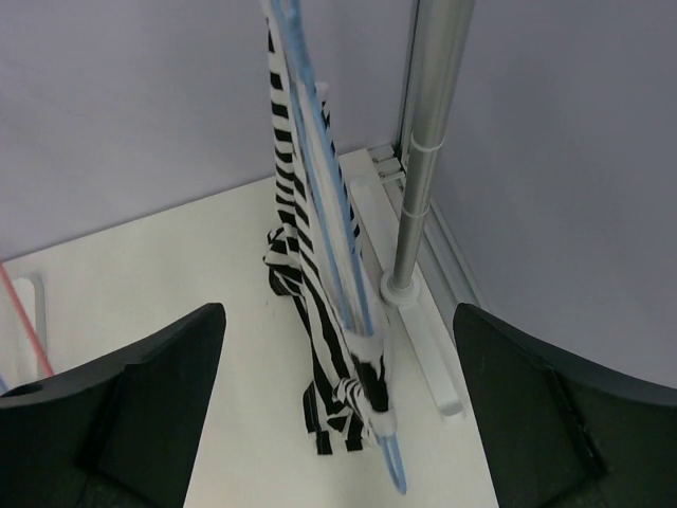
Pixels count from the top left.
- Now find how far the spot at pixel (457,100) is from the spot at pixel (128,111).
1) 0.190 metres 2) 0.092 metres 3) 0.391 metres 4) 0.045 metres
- 3) 0.391 metres
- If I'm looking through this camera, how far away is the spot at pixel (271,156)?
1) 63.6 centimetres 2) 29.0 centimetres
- 1) 63.6 centimetres
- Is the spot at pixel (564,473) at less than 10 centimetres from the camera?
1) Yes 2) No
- 1) Yes
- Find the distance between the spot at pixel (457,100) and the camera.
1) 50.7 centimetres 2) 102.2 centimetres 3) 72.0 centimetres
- 1) 50.7 centimetres
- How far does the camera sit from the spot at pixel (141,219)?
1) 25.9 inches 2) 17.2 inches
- 1) 25.9 inches
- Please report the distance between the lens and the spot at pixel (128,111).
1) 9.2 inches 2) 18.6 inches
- 2) 18.6 inches
